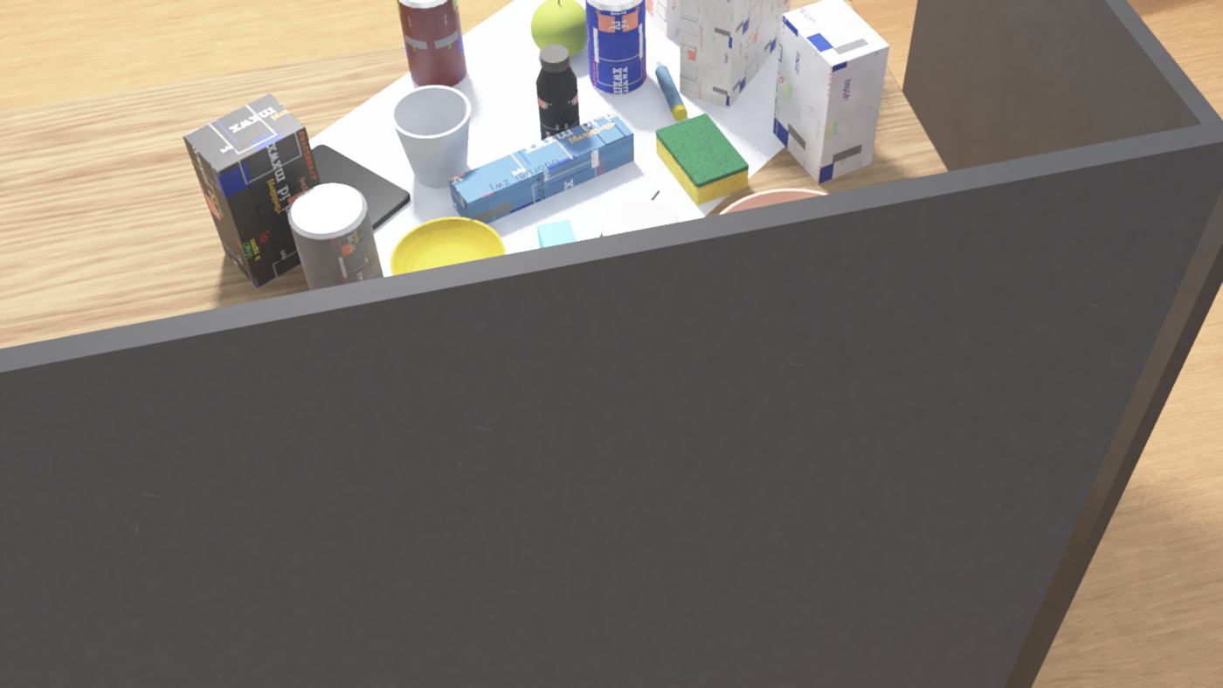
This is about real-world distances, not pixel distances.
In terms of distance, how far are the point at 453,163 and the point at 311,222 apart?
0.210 metres

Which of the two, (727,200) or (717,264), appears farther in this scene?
(727,200)

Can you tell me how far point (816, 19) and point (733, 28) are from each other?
10.5cm

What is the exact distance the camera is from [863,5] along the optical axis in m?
3.019

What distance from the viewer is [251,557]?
1039 mm

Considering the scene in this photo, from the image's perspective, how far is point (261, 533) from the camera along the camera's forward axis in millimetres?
1018

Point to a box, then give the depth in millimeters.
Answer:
(829,88), 1321 millimeters

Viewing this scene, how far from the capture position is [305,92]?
1544 mm

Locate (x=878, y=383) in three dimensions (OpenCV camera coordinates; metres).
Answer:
(0.210, 0.031, 1.056)

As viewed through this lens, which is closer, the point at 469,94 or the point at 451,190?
the point at 451,190

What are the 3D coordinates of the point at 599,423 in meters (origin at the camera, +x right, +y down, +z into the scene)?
(-0.009, 0.060, 1.012)

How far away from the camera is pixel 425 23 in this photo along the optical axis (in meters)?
1.461

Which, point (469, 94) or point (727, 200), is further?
point (469, 94)

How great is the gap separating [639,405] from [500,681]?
0.417 m

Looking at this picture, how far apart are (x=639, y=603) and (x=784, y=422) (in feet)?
0.884

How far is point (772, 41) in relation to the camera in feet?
5.079

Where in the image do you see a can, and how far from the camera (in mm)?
[335, 237], 1243 mm

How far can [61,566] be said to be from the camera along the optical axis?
99.3 centimetres

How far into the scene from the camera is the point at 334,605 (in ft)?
3.671
